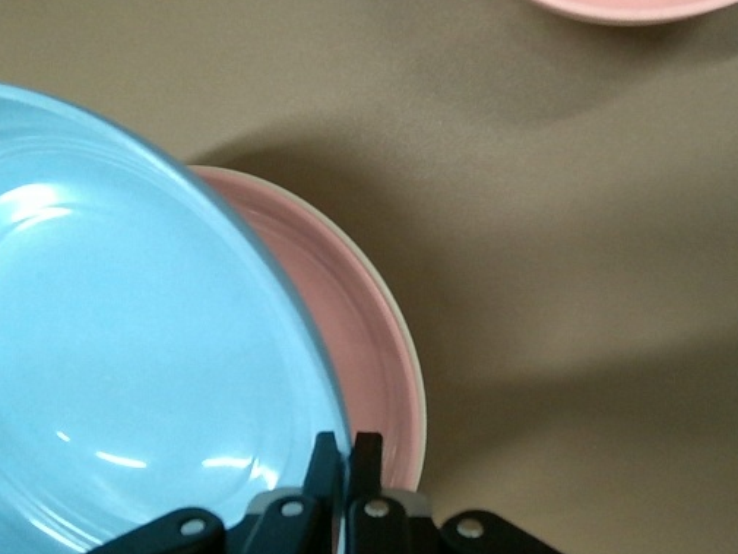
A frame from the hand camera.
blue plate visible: true
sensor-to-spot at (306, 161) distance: 240 mm
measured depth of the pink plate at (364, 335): 208 mm
